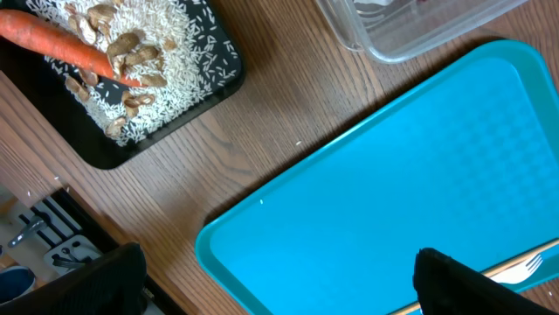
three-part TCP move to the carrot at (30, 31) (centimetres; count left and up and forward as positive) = 21.8, 6.3, 19.7
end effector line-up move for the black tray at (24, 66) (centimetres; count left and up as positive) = 25.0, 3.3
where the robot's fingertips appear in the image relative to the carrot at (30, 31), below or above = below
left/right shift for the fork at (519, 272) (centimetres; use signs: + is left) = -29.8
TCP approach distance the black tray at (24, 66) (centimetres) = 21.3
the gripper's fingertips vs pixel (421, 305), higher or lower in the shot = higher
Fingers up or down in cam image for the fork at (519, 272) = down
